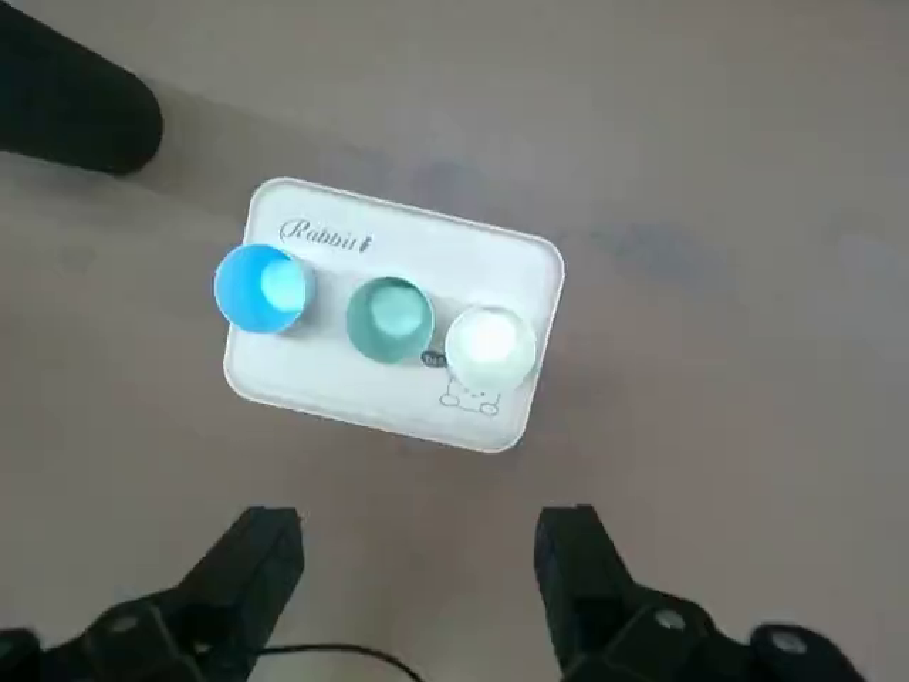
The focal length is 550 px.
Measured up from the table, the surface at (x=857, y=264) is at 0 inches.
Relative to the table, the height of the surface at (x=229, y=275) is 3 inches.
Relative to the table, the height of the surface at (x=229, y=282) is 3 inches.
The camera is 21 inches above the table.
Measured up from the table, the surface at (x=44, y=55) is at 6 inches.
